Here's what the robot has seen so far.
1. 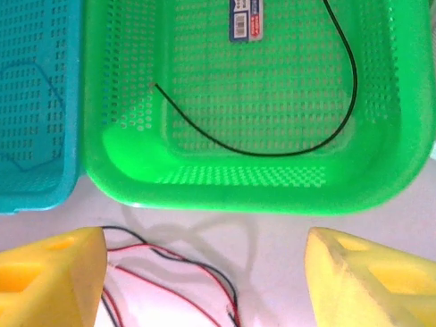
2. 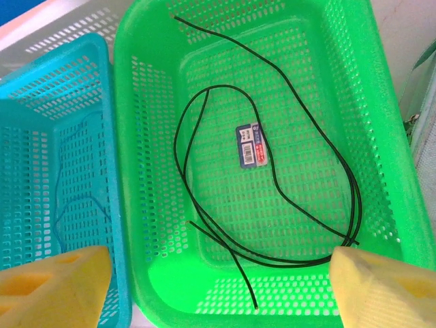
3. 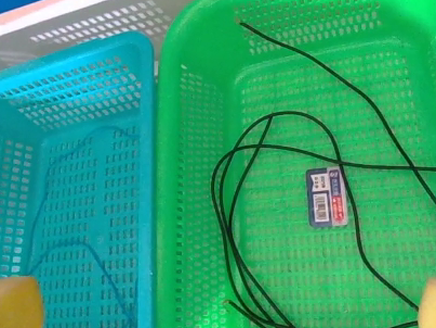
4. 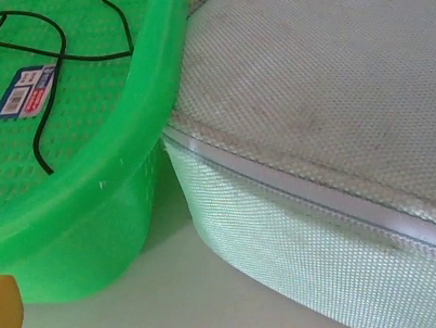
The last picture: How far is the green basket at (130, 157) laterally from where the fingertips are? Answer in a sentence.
Compared with the fingertips, the green basket at (130, 157) sits off to the side by 0.03 m to the left.
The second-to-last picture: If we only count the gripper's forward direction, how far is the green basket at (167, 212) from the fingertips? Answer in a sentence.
The fingertips would draw even with the green basket at (167, 212) after a forward move of 0.22 m.
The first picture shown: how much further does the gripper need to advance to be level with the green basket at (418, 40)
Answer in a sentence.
The green basket at (418, 40) lies ahead of the gripper tips, along the gripper axis, by 0.15 m.
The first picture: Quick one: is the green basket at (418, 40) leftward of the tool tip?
no
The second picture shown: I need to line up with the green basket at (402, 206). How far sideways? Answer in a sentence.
Compared with the fingertips, the green basket at (402, 206) sits off to the side by 0.13 m to the right.
